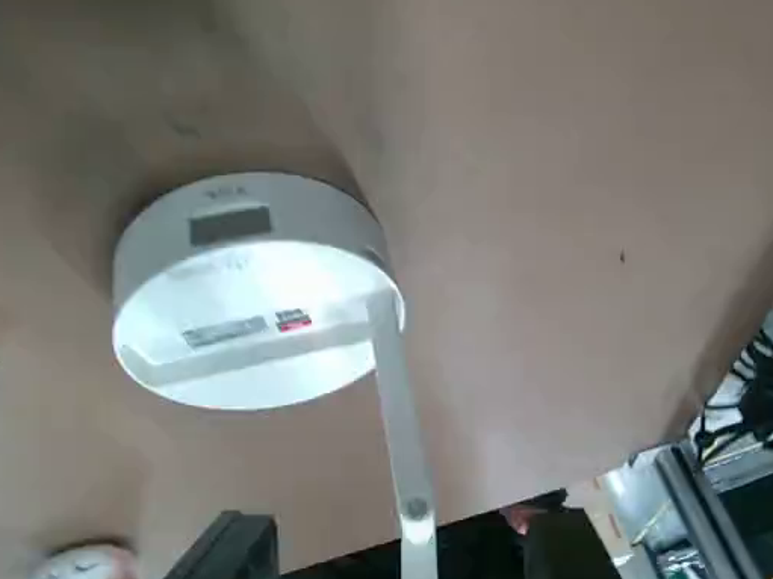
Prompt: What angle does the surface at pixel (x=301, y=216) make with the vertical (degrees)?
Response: 1

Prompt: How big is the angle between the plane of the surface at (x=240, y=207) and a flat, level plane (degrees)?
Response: 89

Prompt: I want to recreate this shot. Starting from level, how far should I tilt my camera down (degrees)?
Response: 38

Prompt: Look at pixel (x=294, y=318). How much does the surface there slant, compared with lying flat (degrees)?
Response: 13

